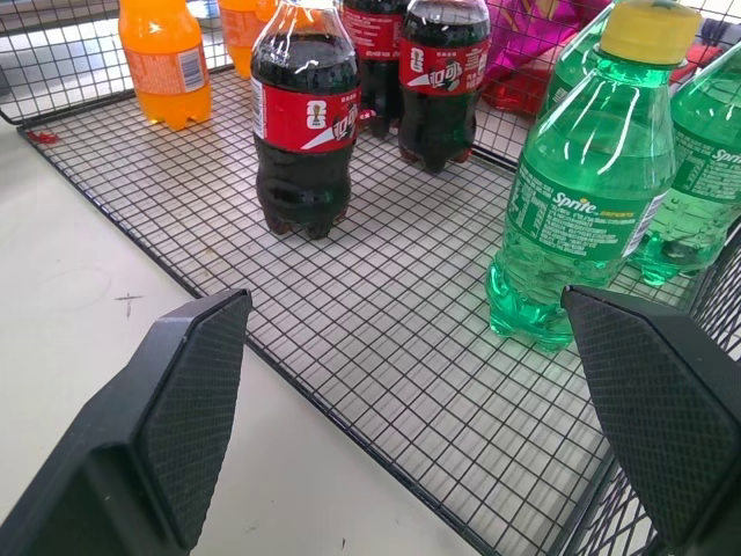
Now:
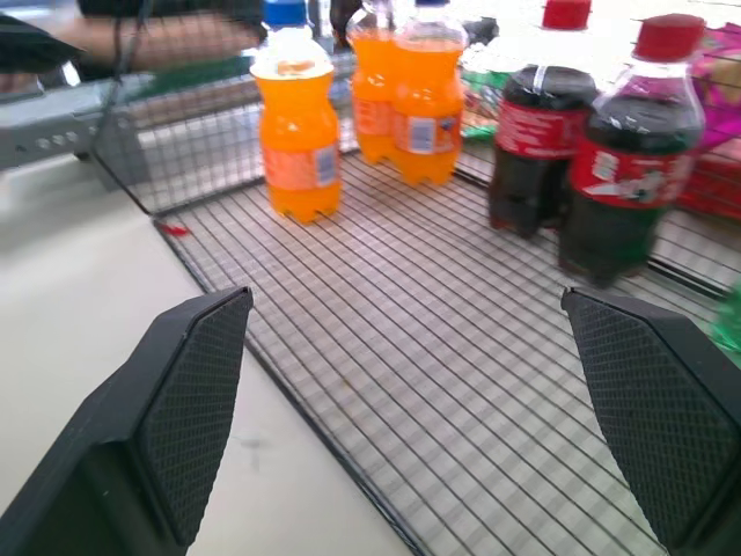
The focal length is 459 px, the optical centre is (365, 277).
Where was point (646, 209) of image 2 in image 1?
[453, 96]
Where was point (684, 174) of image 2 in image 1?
[484, 68]
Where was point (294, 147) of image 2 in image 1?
[158, 50]
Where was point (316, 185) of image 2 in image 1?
[184, 90]
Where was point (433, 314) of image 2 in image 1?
hidden
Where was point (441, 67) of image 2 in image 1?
out of view
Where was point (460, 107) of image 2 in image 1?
hidden
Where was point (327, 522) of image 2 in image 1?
hidden
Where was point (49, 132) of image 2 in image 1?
out of view
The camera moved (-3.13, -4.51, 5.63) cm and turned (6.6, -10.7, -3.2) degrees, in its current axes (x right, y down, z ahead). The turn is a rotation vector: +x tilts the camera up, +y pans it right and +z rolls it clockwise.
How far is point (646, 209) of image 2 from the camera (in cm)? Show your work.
Match in image 1: (453, 96)
Lens distortion: small
Corrected for the turn = (453, 96) rotated by (-6.6, 10.7, 3.2) degrees = (550, 154)
Disparity in x = 550 - 646 = -96 px
Pixels from centre = 550 - 365 = 185 px
Depth = (focal length × move right - pixels from centre × move ahead) / disparity = (459 × (-3.13) - 185 × 5.63) / (-96) = (-1436.67 - 1041.55) / (-96) = -2478.22 / (-96) = 25.8 cm
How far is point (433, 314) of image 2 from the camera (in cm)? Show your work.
Match in image 1: hidden, so can't triangulate
Estimated depth ≈ 30.0 cm
